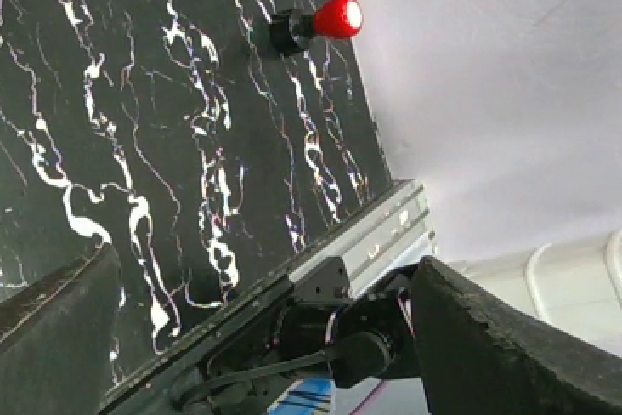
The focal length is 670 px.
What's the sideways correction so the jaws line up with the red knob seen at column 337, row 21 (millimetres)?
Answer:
right by 56 mm
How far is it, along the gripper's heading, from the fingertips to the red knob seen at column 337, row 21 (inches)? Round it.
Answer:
15 in
